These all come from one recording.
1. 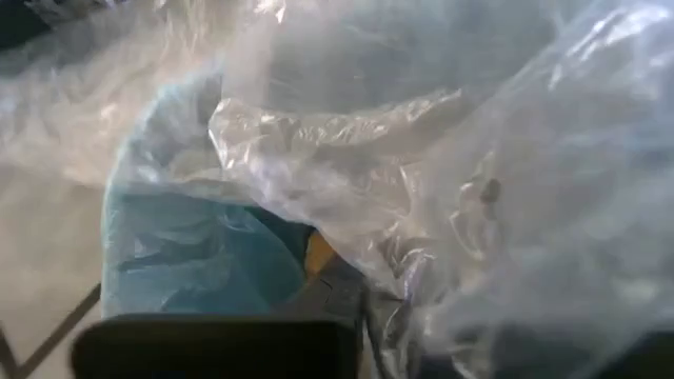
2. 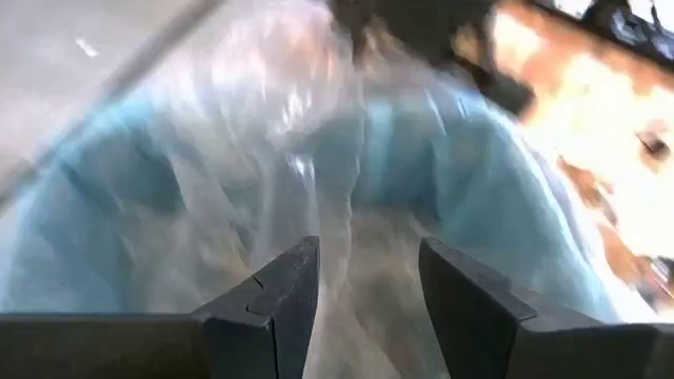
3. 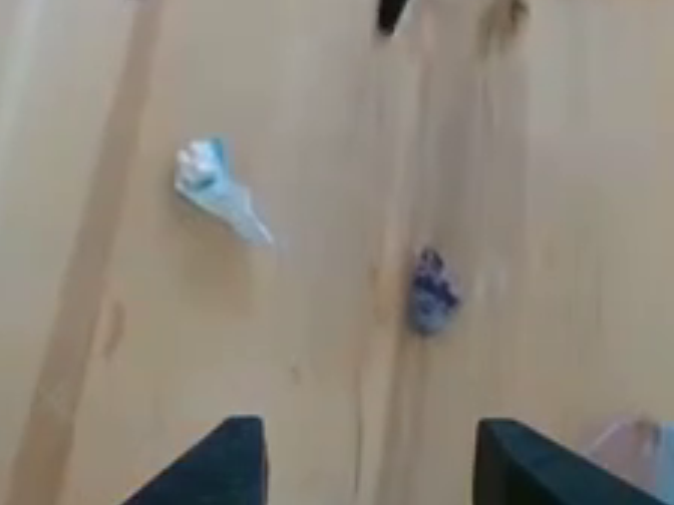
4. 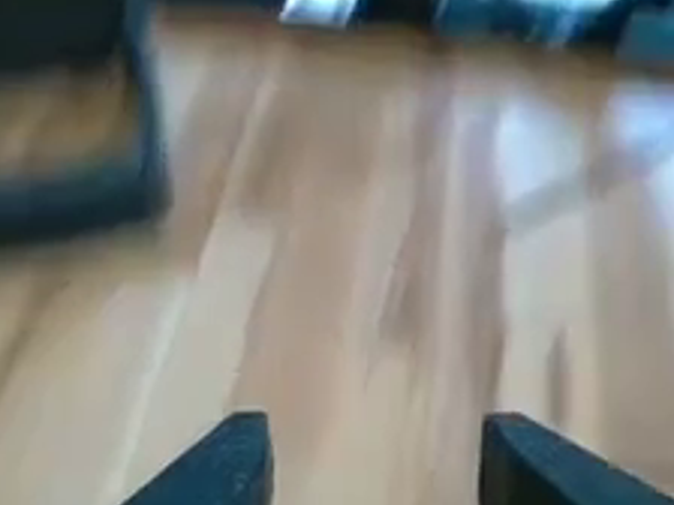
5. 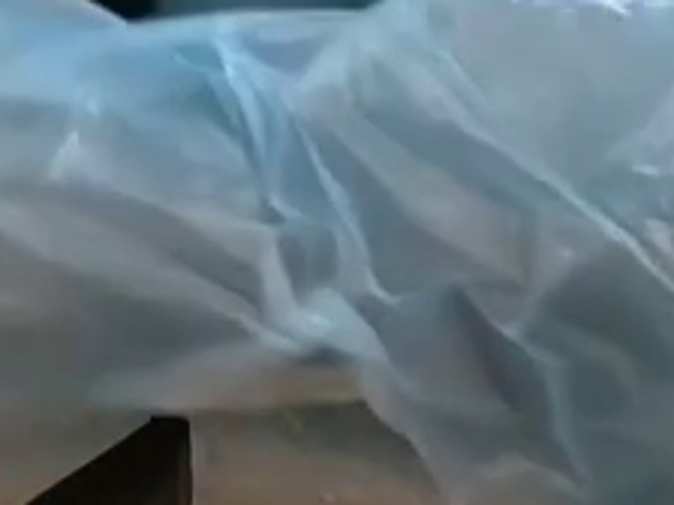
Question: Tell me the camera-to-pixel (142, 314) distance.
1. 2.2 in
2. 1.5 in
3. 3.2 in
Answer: 3. 3.2 in

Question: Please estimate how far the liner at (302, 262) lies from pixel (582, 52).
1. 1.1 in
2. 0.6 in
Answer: 1. 1.1 in

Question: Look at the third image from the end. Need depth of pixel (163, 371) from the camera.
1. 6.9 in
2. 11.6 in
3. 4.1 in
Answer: 2. 11.6 in

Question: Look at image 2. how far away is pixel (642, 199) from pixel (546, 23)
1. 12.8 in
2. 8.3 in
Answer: 1. 12.8 in

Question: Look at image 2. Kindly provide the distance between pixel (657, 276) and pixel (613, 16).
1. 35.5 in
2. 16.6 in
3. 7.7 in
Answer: 2. 16.6 in

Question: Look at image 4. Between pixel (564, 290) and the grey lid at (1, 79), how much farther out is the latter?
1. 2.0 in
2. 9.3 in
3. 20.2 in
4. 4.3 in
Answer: 4. 4.3 in

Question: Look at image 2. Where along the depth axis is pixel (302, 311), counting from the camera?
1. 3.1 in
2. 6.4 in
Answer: 1. 3.1 in

